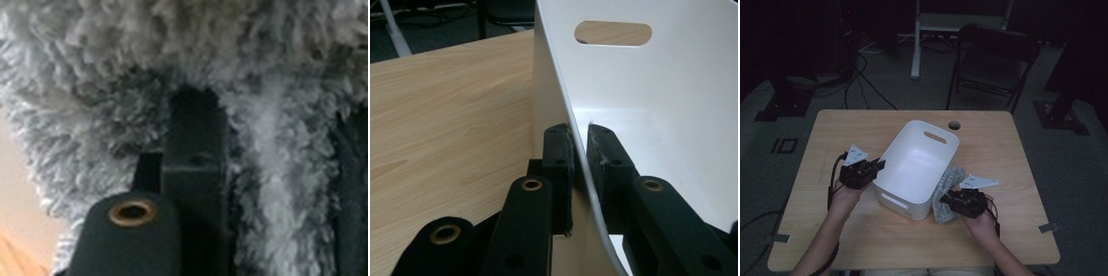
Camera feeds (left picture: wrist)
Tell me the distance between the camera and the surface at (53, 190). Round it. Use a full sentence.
The camera sees the surface at (53, 190) at a depth of 4 inches.
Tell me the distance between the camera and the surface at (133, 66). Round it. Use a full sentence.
The camera sees the surface at (133, 66) at a depth of 3 inches.
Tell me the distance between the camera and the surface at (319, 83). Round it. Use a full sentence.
The camera sees the surface at (319, 83) at a depth of 3 inches.
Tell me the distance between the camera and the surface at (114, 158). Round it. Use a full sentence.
The camera sees the surface at (114, 158) at a depth of 4 inches.
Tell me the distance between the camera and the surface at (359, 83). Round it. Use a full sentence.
The camera sees the surface at (359, 83) at a depth of 3 inches.
